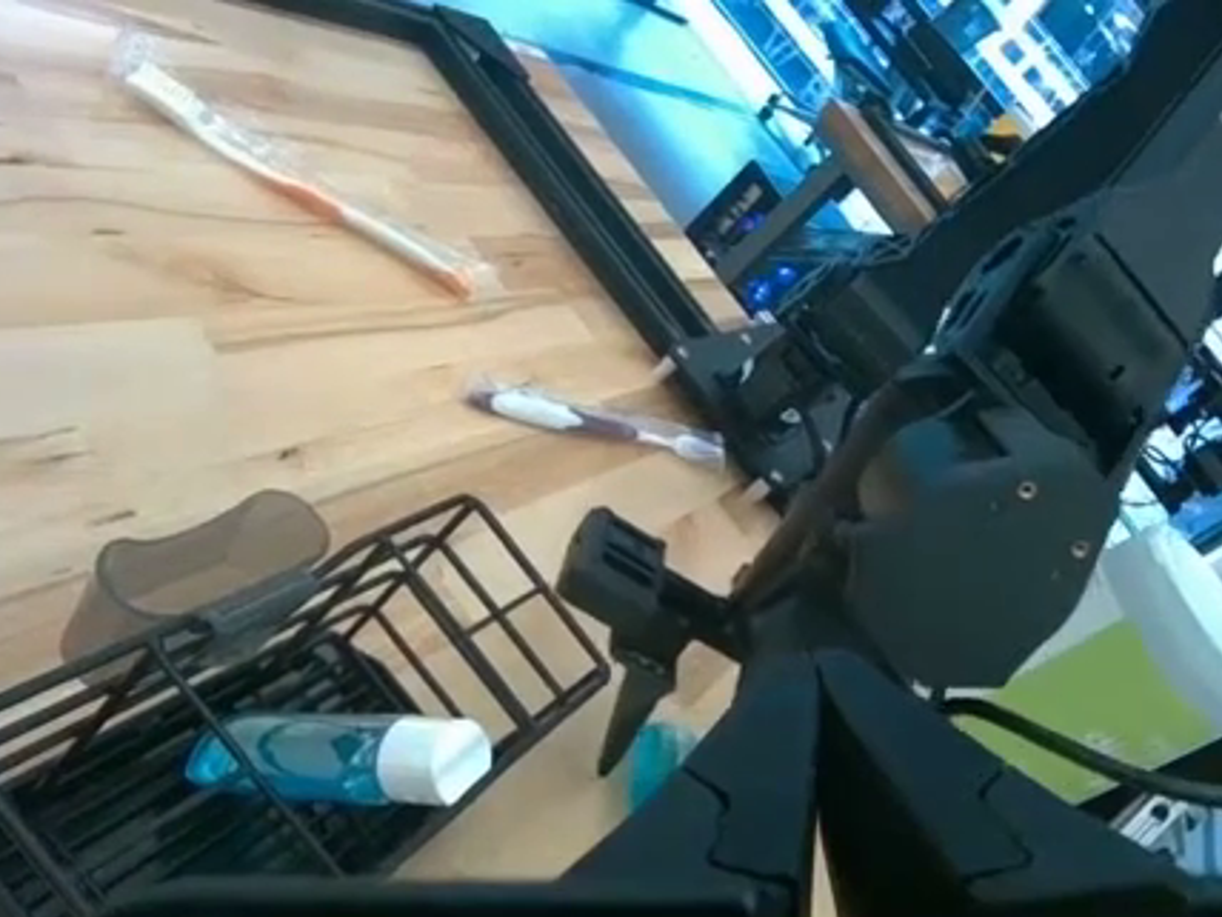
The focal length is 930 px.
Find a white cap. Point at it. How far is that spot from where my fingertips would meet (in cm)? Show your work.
Where the fingertips would meet: at (822, 685), depth ≈ 11.0 cm
White cap: at (435, 747), depth ≈ 24.0 cm
Ahead = object depth − fingertip depth = 24.0 − 11.0 = 13.0 cm
Right of the fingertips ≈ -8.8 cm
Down from the fingertips ≈ 3.9 cm
Total distance = √(ahead² + right² + down²) = √(13.0² + (-8.8)² + 3.9²) = 16.2 cm
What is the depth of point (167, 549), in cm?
22.3
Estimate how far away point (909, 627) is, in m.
0.265
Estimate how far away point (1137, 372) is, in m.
0.314
